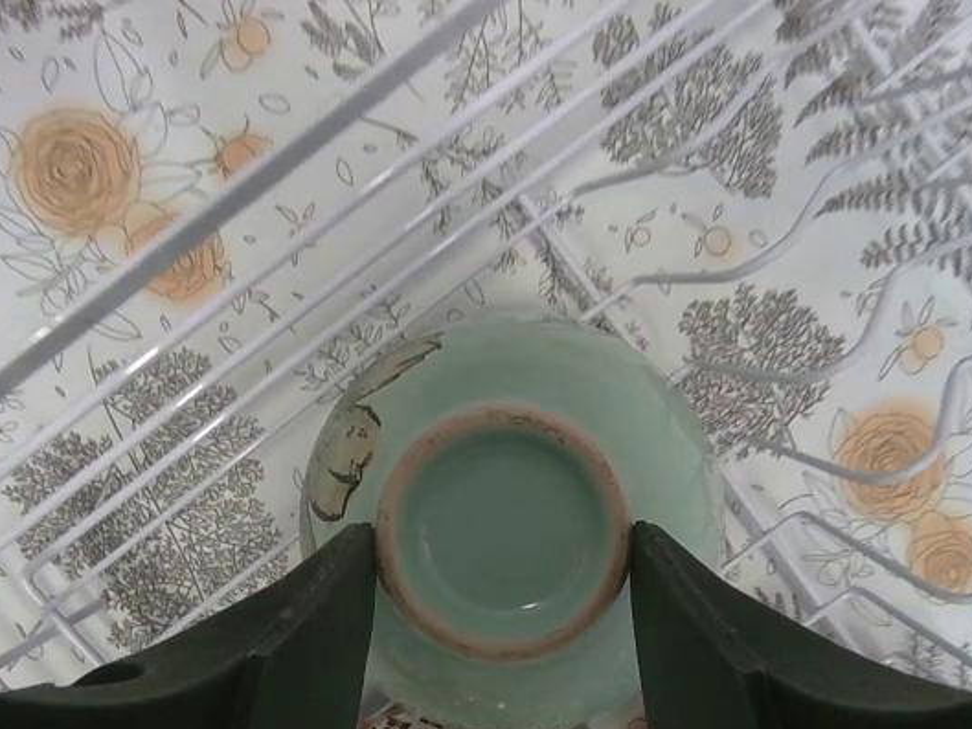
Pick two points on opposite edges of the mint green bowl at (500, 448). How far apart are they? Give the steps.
True size ≈ 9.7 cm
Opposite edges: (427, 337), (611, 705)
Apparent size = √((611 − 427)² + (705 − 337)²) = 411 px
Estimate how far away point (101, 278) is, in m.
0.233
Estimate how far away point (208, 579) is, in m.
0.244
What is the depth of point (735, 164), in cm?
23.8
